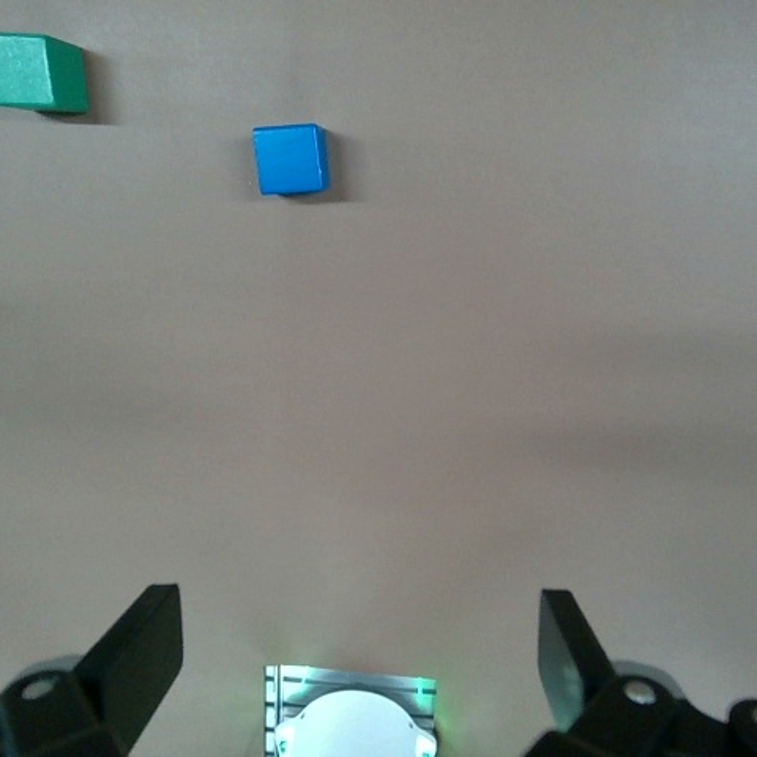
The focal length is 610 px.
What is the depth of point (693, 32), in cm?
47.4
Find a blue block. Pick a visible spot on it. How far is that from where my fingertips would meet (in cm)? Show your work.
Where the fingertips would meet: at (367, 603), depth: about 16.4 cm
Blue block: at (294, 166), depth: about 47.2 cm
Ahead = object depth - fingertip depth = 47.2 - 16.4 = 30.8 cm
Right of the fingertips: about -7.7 cm
Down from the fingertips: about -22.6 cm
Distance = sqrt(ahead^2 + right^2 + down^2) = sqrt(30.8^2 + (-7.7)^2 + (-22.6)^2) = 39.0 cm
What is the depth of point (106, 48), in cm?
48.8
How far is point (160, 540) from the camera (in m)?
0.638
